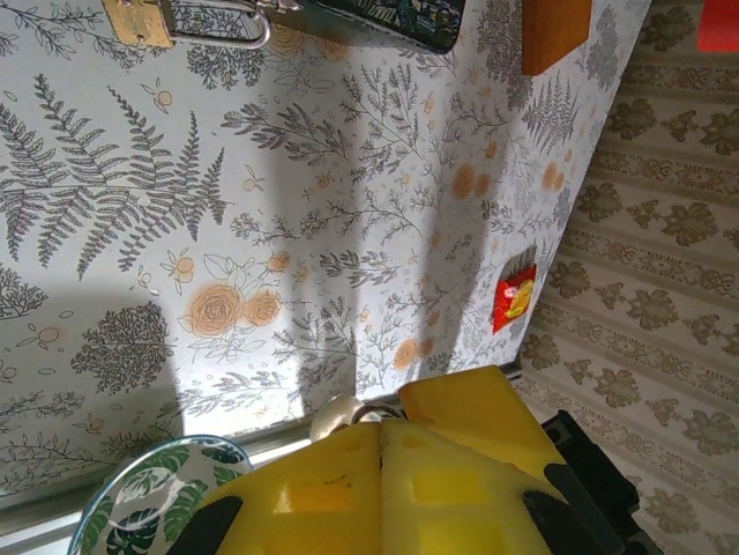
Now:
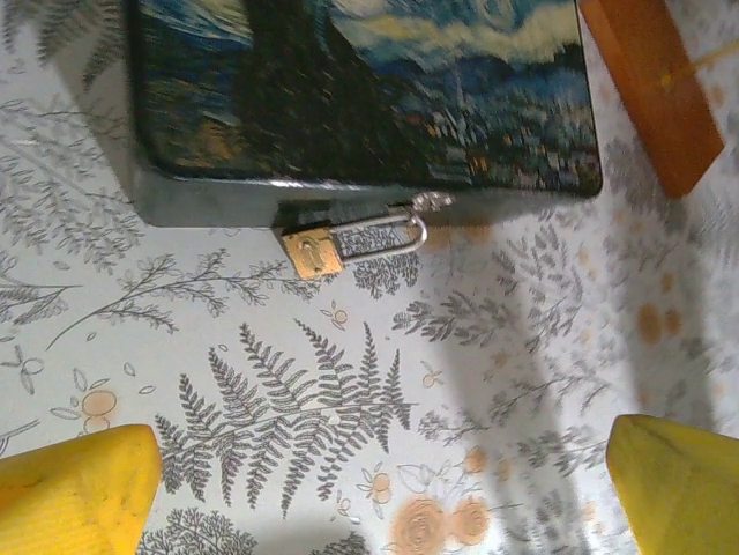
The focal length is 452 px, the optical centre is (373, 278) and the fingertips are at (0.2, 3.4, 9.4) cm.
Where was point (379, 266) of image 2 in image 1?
[218, 54]
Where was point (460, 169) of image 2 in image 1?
out of view
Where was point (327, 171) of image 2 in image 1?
out of view
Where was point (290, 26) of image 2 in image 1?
out of view
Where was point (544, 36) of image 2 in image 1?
out of view
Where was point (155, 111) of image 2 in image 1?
out of view
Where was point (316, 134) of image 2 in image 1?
out of view
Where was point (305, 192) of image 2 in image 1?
out of view
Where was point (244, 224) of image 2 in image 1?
out of view
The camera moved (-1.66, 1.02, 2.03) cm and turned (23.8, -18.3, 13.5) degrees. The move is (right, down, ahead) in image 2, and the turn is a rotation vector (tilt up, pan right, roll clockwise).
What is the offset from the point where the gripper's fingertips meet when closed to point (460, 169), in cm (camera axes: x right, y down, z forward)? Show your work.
In image 1: out of view, so can't triangulate
Estimated depth ≈ 20.6 cm
Right of the camera = (x - centre x) · depth / focal length = (460 - 373) · 20.6 / 452 = 4.0 cm
Down from the camera = (y - centre y) · depth / focal length = (169 - 278) · 20.6 / 452 = -5.0 cm
Offset = (right, down, depth) - fingertips = (4.0, -5.0, 20.6) - (0.2, 3.4, 9.4) = (3.8, -8.4, 11.2) cm
If I closed now, would that point be between the fingertips? no
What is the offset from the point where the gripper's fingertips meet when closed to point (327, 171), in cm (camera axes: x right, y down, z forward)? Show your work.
In image 1: out of view, so can't triangulate
Estimated depth ≈ 17.2 cm
Right of the camera = (x - centre x) · depth / focal length = (327 - 373) · 17.2 / 452 = -1.8 cm
Down from the camera = (y - centre y) · depth / focal length = (171 - 278) · 17.2 / 452 = -4.1 cm
Offset = (right, down, depth) - fingertips = (-1.8, -4.1, 17.2) - (0.2, 3.4, 9.4) = (-2.0, -7.5, 7.8) cm
If I closed now, would that point be between the fingertips? no
